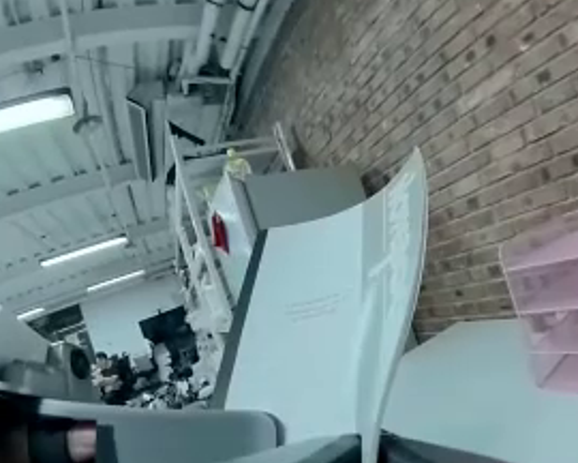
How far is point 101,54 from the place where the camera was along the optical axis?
2024mm

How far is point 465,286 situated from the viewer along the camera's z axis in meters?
0.993

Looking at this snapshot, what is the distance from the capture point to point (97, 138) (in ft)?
9.264

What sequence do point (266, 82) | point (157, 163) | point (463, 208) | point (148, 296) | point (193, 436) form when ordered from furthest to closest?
point (148, 296), point (157, 163), point (266, 82), point (463, 208), point (193, 436)

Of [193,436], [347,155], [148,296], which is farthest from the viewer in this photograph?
[148,296]

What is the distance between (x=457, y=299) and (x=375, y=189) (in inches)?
22.55

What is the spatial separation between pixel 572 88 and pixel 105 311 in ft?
19.419

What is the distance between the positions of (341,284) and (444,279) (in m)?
1.083

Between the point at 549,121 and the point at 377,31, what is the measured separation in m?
0.752

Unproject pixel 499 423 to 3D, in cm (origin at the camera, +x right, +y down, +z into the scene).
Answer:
(34.4, 32.1, 40.4)

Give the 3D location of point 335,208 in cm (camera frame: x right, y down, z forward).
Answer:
(17.2, -8.8, 123.1)

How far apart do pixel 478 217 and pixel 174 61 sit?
90.92 inches

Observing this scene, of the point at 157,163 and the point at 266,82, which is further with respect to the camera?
the point at 157,163

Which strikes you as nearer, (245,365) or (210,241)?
(245,365)

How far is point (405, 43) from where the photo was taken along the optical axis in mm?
1025

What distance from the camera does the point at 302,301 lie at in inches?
6.66

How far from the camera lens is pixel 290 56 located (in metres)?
1.752

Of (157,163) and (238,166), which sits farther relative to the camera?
(157,163)

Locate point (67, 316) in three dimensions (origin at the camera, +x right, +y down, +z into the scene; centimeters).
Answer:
(-352.1, 119.5, 469.7)

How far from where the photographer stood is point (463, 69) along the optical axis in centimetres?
84.5

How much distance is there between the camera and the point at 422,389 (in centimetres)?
66.9

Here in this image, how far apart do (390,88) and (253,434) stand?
1.250m

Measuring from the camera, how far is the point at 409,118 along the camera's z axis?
1.087 meters
